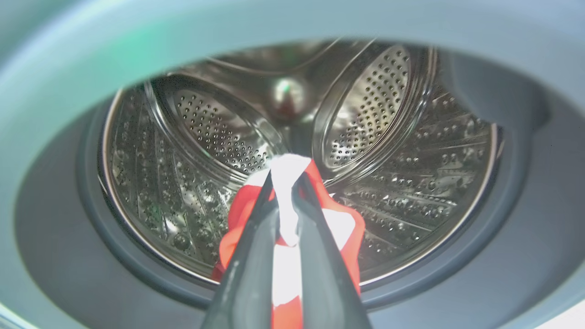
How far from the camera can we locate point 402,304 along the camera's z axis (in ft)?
0.790

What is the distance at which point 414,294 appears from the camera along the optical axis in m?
0.240

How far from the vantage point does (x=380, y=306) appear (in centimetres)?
25.2

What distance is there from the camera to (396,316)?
0.774 ft

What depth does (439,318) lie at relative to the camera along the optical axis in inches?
8.07

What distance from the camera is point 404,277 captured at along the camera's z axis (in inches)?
9.96

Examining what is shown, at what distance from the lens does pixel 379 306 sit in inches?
9.95

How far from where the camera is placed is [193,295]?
0.222 meters

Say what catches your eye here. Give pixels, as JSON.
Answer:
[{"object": "drum", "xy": [412, 160]}]
